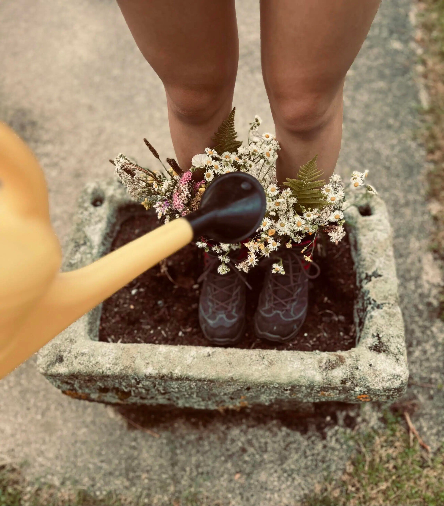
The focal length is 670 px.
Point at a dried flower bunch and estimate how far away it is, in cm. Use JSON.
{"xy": [257, 161], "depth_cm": 125.5}
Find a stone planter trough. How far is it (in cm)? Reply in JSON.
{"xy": [232, 365], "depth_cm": 126.5}
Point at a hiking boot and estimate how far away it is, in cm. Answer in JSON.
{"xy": [222, 303], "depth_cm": 138.5}
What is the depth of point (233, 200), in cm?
98.4
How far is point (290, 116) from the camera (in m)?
1.110
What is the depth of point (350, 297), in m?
1.446
